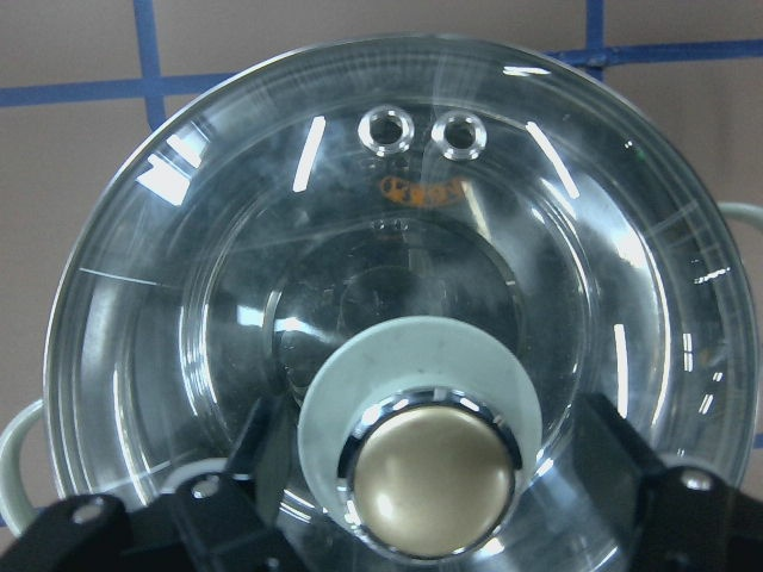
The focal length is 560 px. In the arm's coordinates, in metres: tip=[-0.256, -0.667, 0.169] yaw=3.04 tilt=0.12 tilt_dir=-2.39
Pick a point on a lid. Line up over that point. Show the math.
Lid: at (355, 185)
Going straight down, the gripper lands at: (431, 419)
Gap right in the picture ≈ -0.020 m
Gap up in the picture ≈ 0.066 m
Picture right, in the arm's axes = (cos(yaw), sin(yaw)) = (cos(3.04), sin(3.04)) = (-0.995, 0.101)
Picture up, in the arm's axes = (-sin(yaw), cos(yaw)) = (-0.101, -0.995)
Move = gap right × picture right + gap up × picture up = -0.020 × (-0.995, 0.101) + 0.066 × (-0.101, -0.995) = (0.013, -0.068) m
New position = tip + move = (-0.256, -0.667) + (0.013, -0.068) = (-0.243, -0.735) m
Distance to move = √(0.013² + (-0.068)²) = 0.069 m
Lined up to begin with (within 0.02 m)? 0.069 ≥ 0.02, so no
